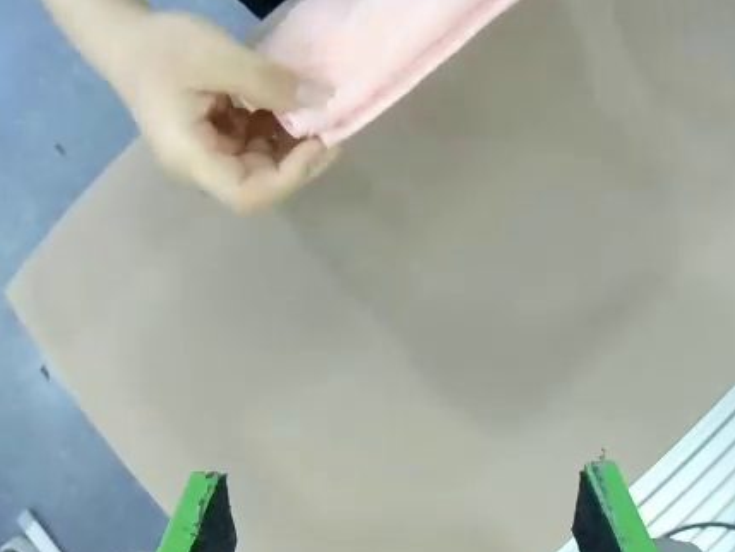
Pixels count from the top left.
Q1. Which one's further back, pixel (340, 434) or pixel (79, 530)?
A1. pixel (79, 530)

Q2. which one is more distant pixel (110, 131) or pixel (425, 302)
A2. pixel (110, 131)

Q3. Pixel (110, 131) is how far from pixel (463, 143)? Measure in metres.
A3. 1.30

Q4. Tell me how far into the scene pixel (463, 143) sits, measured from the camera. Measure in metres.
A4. 0.59

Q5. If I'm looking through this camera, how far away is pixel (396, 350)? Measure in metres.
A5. 0.58

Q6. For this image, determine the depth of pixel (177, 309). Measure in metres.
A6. 0.60

